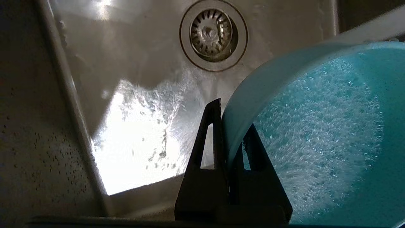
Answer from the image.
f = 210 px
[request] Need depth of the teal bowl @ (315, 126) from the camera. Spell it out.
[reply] fourteen centimetres
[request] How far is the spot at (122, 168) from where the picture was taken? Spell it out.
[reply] thirty-three centimetres
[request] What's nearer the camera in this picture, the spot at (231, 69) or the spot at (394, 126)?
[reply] the spot at (394, 126)
